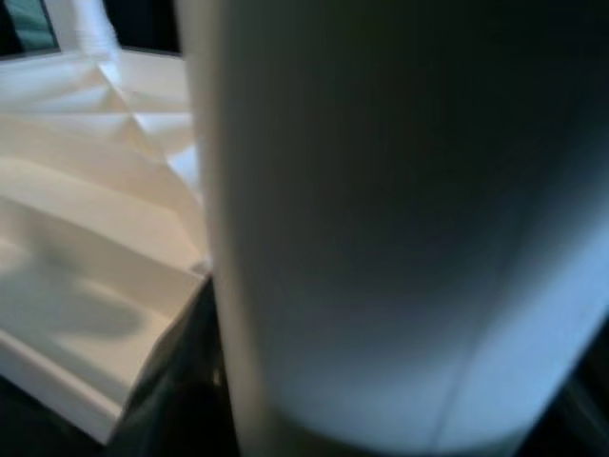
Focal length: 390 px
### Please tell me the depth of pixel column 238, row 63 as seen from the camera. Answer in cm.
Approx. 4.5 cm.

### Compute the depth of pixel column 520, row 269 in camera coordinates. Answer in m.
Approx. 0.049 m.

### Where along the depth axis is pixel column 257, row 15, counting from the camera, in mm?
Approx. 43 mm.

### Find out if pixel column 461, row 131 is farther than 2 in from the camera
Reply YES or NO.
NO.

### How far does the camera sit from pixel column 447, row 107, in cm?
Approx. 4.0 cm.

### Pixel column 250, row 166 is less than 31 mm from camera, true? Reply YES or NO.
NO.

